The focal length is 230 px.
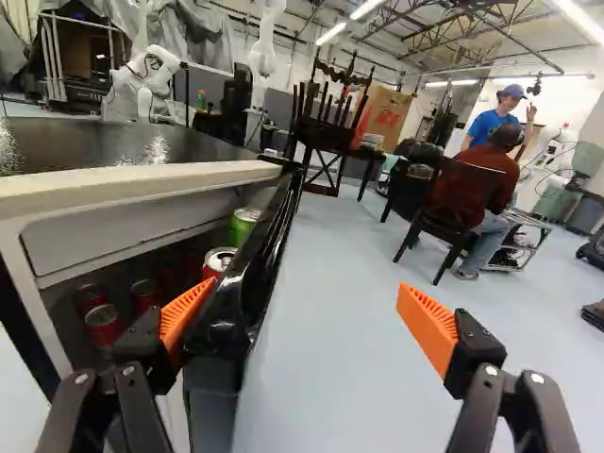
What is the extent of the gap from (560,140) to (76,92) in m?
6.753

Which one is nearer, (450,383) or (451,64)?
(450,383)

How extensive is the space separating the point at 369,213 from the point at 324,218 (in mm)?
821

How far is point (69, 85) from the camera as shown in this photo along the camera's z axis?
3.670 m

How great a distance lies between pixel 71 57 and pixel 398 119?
17.156ft

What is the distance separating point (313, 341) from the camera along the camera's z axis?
1074mm

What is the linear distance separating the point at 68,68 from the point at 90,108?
631mm

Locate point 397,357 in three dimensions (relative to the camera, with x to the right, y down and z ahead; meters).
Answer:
(0.424, 0.594, 1.102)

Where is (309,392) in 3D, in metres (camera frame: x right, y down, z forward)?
(-0.008, 0.602, 0.866)

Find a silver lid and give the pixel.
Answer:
(220, 260)

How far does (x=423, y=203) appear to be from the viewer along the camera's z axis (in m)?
1.791

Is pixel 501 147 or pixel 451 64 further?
pixel 451 64

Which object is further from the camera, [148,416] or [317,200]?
[317,200]

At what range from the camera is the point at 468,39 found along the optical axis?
5374mm

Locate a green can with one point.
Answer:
(243, 218)

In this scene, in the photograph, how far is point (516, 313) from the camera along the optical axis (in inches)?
66.05

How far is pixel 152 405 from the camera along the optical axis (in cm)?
8.7

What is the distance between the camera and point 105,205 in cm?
24.3

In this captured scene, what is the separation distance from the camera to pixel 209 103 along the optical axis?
239.3 cm
